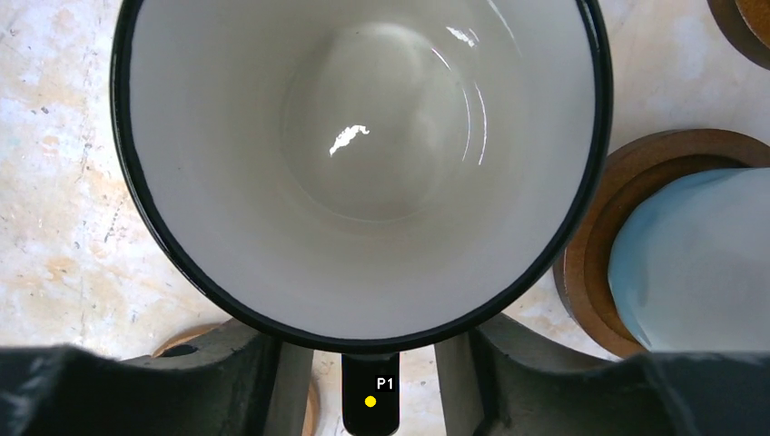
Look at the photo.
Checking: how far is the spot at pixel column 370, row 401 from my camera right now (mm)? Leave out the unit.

104

